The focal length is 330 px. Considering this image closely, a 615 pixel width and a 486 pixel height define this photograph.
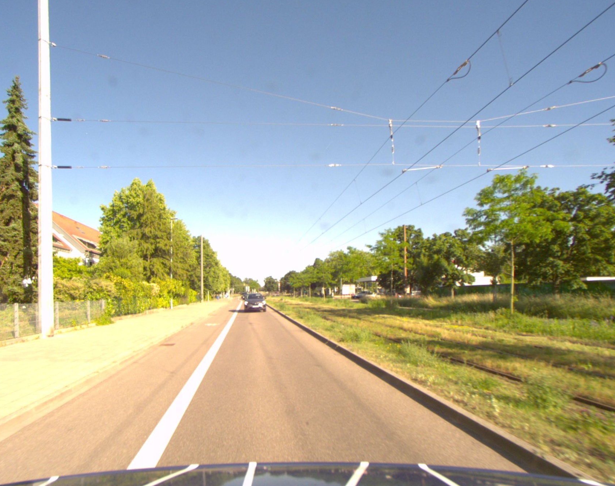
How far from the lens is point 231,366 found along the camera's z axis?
7.23 metres

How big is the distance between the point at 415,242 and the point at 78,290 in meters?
50.5

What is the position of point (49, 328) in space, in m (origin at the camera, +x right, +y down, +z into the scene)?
(-8.80, 2.81, 9.68)

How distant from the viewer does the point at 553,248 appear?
29.6 m

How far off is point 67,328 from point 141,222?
21.8 meters

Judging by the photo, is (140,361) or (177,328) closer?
(140,361)

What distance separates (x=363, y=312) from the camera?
79.7ft

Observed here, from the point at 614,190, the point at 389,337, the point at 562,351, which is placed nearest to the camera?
the point at 562,351

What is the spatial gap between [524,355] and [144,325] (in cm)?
1524

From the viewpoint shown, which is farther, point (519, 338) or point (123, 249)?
point (123, 249)

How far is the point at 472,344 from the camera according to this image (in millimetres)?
9629

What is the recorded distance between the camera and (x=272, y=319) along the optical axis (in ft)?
65.5

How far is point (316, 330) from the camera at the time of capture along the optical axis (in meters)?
12.7

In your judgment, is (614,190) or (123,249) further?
(123,249)

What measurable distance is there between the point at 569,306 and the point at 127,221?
35229 millimetres

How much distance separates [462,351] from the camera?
28.7 ft

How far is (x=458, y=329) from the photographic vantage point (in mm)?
13934

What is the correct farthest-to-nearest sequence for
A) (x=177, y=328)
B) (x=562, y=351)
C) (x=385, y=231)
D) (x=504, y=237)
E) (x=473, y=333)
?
1. (x=385, y=231)
2. (x=504, y=237)
3. (x=177, y=328)
4. (x=473, y=333)
5. (x=562, y=351)

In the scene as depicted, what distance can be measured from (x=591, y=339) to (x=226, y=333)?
469 inches

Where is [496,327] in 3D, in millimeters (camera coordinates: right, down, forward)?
(7209, 3413, 13964)

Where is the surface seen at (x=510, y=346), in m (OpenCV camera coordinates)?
(5.33, 2.83, 9.56)

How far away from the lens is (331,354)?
28.2 ft

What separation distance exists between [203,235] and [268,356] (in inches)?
1765
